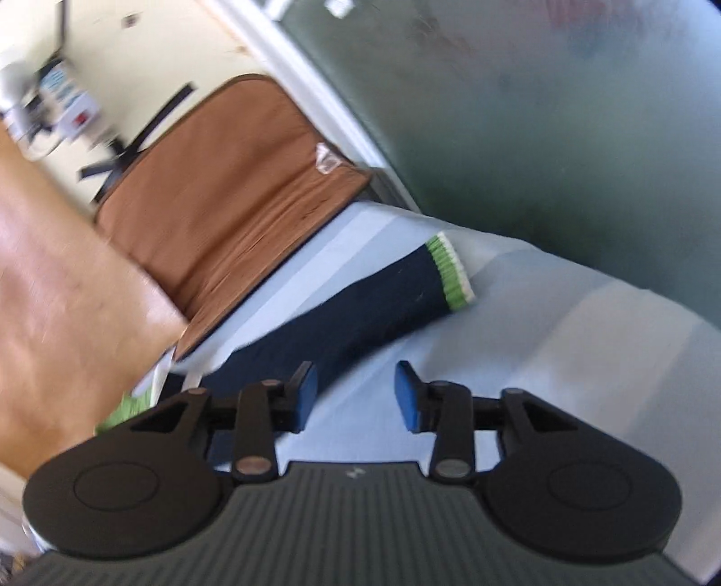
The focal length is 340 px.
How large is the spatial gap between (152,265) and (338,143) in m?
0.288

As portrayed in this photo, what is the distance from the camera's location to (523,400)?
0.258ft

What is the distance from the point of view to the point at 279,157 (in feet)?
1.290

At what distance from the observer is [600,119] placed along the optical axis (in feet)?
0.534

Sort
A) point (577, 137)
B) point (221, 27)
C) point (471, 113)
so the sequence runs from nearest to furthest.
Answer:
point (577, 137)
point (471, 113)
point (221, 27)

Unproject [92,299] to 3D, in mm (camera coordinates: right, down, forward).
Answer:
(-365, 11, 366)

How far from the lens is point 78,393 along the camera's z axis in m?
0.398

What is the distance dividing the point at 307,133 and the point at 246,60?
13.6 cm

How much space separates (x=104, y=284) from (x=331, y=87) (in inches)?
15.63

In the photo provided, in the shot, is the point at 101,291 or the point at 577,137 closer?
the point at 577,137

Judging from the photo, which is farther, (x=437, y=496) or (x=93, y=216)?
(x=93, y=216)

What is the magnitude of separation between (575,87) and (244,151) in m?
0.360

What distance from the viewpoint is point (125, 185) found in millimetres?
333

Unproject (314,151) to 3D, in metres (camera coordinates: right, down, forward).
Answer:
(-0.050, -0.180, 0.403)

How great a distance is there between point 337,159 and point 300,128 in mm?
75

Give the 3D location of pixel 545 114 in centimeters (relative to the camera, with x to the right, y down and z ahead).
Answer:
(14.7, -13.6, 20.2)

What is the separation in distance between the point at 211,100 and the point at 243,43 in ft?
0.300

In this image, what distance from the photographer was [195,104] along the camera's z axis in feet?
1.098

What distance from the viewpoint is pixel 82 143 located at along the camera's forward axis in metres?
0.299

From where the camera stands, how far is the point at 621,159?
0.558ft

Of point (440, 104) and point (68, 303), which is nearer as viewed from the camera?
point (440, 104)

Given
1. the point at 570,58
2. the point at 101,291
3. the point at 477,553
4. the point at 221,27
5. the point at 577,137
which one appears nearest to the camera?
the point at 477,553

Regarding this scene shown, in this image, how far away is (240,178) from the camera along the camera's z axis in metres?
0.384
